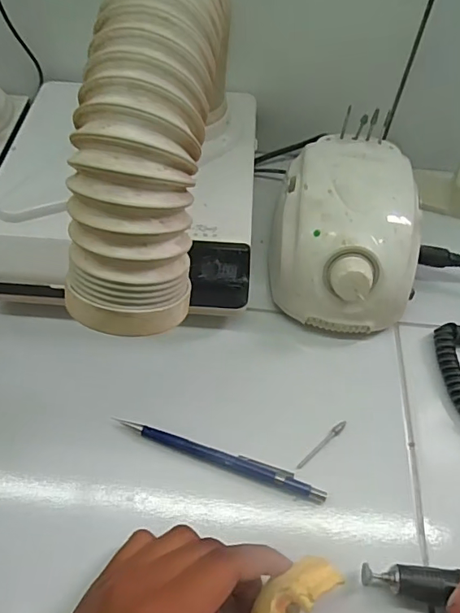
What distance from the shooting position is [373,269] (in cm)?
33.5

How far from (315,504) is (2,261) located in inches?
10.25

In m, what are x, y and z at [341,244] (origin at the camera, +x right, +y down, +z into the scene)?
(0.076, -0.042, 0.334)

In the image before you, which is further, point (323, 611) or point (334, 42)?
point (334, 42)

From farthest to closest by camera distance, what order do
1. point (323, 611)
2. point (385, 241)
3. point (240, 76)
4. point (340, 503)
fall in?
1. point (240, 76)
2. point (385, 241)
3. point (340, 503)
4. point (323, 611)

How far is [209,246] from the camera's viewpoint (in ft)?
1.083

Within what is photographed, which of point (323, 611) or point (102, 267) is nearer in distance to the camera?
point (102, 267)

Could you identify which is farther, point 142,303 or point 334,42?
point 334,42

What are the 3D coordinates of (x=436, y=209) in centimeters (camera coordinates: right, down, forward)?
(19.1, -9.0, 45.3)

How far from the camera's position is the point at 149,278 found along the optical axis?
0.739 feet

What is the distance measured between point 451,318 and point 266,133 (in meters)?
0.241

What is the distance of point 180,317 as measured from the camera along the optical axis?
248mm

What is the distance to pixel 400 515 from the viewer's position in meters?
0.301

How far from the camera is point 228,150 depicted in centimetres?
38.5

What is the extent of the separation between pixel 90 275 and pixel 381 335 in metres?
0.238

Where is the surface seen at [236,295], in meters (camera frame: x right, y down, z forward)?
(0.004, -0.008, 0.339)

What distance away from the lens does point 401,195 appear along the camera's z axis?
1.153 feet

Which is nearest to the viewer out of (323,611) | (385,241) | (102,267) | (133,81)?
(133,81)

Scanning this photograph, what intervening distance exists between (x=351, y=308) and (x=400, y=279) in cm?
4.0

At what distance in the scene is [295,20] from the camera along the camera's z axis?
450mm

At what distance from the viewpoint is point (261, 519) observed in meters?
0.296

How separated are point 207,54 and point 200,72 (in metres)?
0.012
